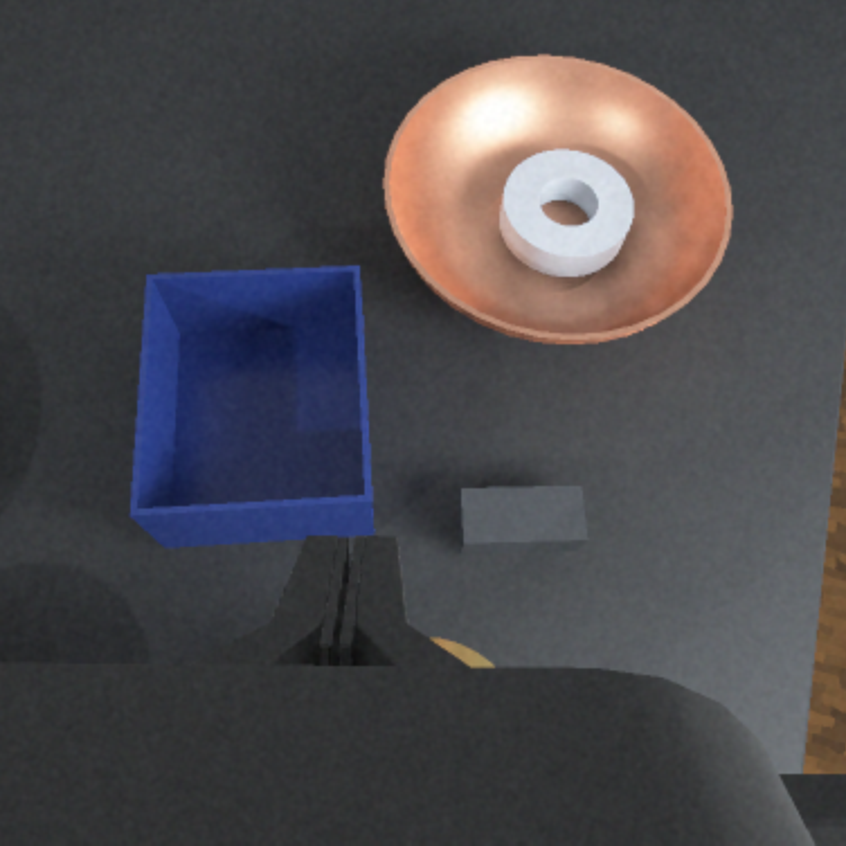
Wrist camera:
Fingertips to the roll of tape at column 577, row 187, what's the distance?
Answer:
14 inches, roughly.
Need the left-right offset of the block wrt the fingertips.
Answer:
Roughly 2 inches right.
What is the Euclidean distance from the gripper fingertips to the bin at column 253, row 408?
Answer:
11 inches in a straight line.
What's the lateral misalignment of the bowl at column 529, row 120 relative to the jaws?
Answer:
That's 3 inches right.
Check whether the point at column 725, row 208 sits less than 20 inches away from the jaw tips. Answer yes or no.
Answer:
Yes.
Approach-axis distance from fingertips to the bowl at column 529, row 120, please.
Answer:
15 inches from the fingertips.
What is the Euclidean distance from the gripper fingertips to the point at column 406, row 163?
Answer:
My estimate: 13 inches.
